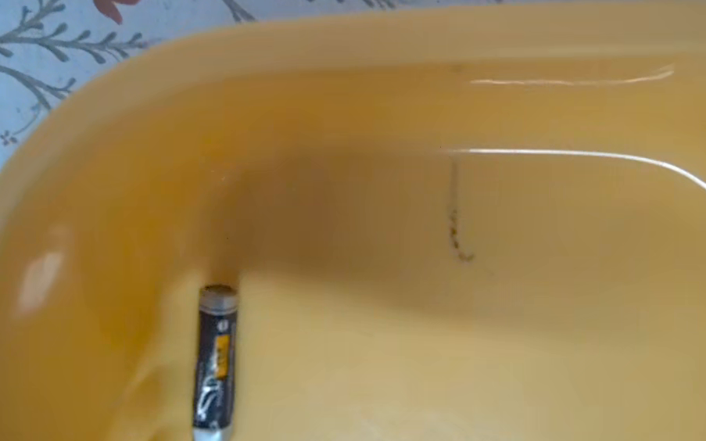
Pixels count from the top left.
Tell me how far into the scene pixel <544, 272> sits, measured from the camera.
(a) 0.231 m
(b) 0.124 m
(b)
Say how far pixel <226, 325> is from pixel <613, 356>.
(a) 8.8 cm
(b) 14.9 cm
(a)
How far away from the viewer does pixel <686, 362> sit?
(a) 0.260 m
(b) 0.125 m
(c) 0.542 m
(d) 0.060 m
(b)
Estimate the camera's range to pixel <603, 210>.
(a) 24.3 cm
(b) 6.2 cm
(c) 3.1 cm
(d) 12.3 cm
(d)
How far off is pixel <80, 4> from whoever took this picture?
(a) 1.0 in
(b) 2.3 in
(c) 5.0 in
(c)
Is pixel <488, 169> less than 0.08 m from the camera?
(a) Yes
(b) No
(b)
